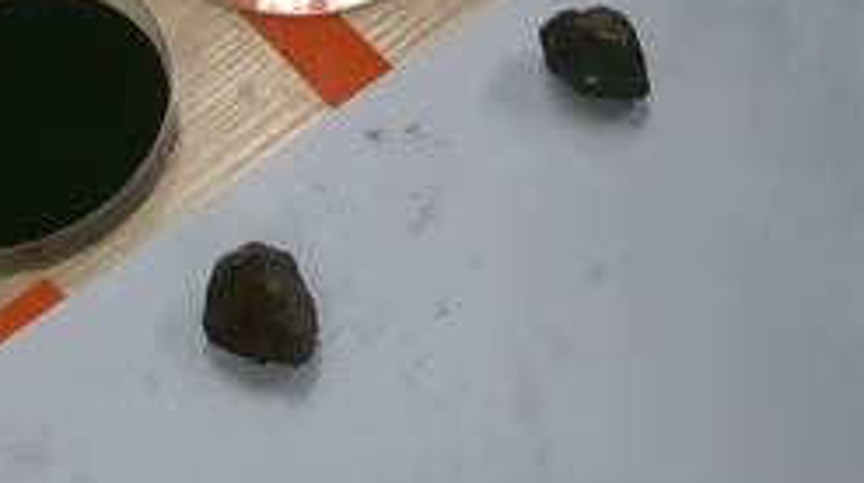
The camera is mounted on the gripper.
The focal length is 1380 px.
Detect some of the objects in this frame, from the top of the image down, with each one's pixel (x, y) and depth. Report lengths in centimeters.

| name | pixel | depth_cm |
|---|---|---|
| dark rock | [596, 50] | 33.2 |
| dark rock | [260, 309] | 30.5 |

